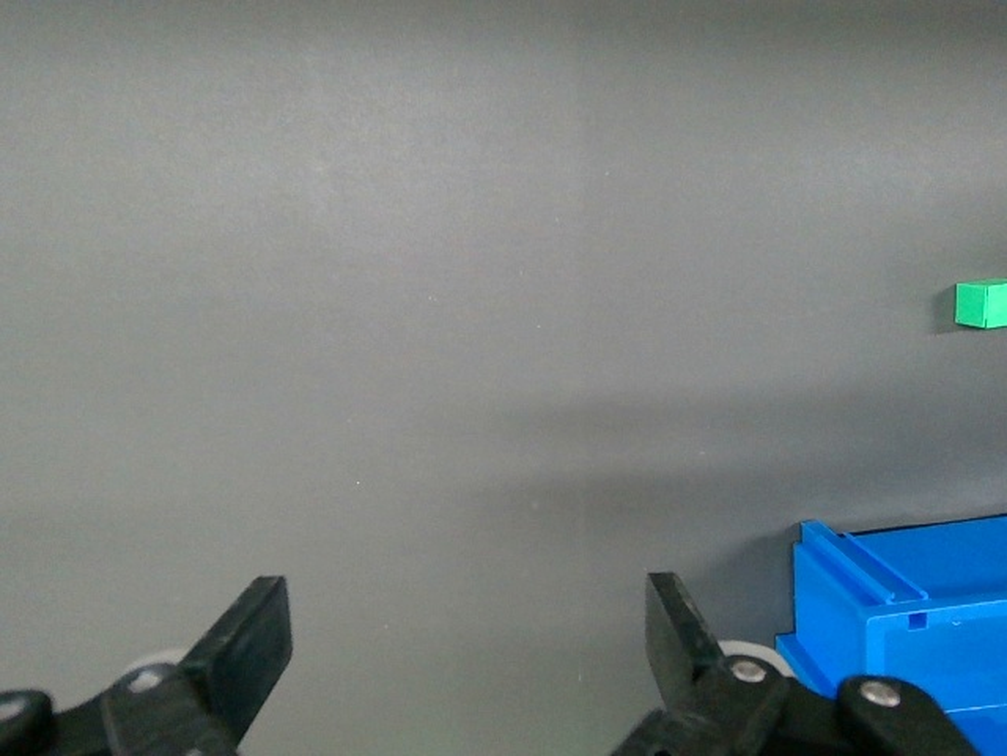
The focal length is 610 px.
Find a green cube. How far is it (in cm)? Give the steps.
Pixel: (981, 300)
Opposite edges: (981, 281), (981, 328)
Size in pixels = 328 - 281 = 47 px
Real size: about 3.9 cm
Distance from the camera = focal length * real size / size in pixels = 610 * 3.9 / 47 = 50.6 cm
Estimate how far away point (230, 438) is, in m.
0.54
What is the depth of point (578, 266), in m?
0.51
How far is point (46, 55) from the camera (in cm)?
47.0
